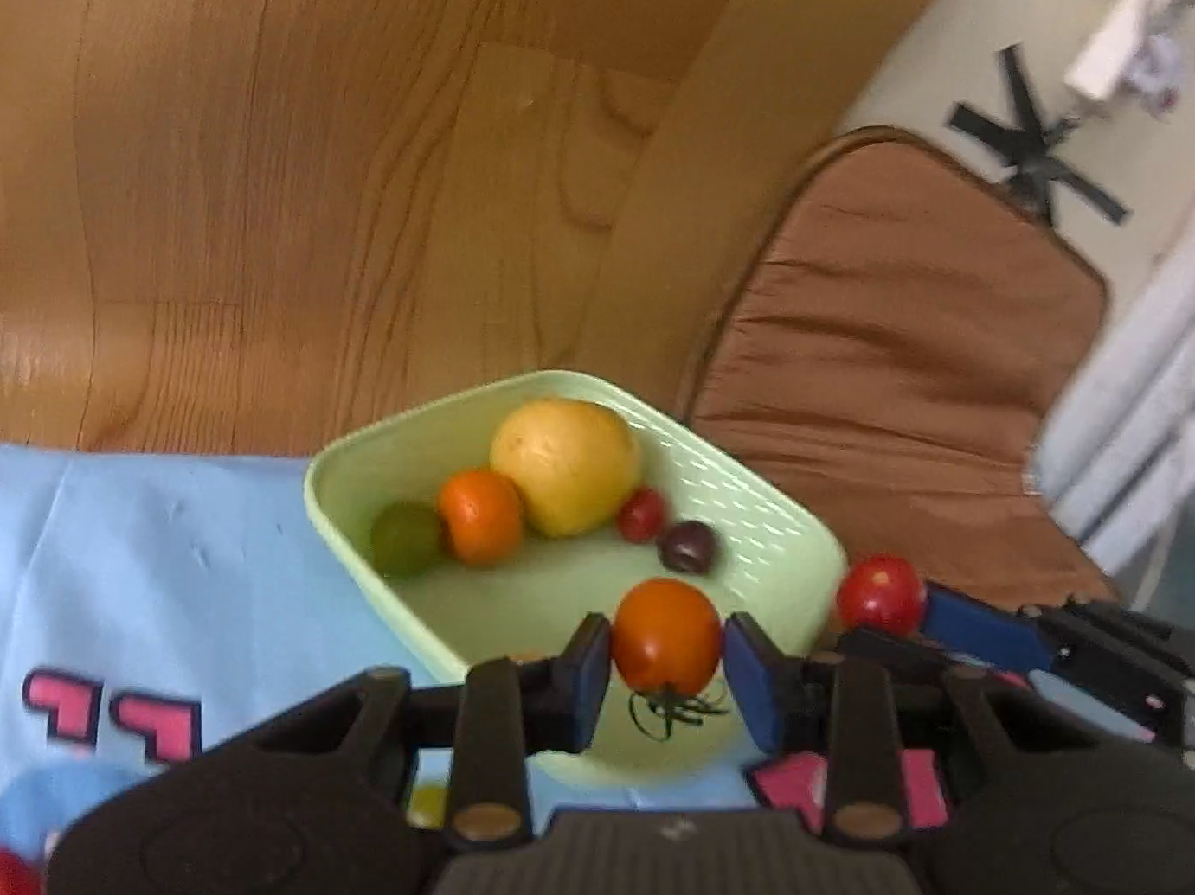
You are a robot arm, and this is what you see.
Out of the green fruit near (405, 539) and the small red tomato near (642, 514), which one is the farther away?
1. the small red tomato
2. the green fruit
1
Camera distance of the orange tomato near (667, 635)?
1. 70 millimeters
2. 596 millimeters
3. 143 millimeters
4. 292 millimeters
3
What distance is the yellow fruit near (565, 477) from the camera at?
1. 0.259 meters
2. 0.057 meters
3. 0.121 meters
1
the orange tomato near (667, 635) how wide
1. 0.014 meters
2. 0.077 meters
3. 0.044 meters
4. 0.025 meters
4
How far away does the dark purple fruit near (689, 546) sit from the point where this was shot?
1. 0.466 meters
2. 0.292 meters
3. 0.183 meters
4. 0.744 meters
2
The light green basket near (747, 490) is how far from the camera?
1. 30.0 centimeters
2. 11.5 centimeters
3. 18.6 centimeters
1
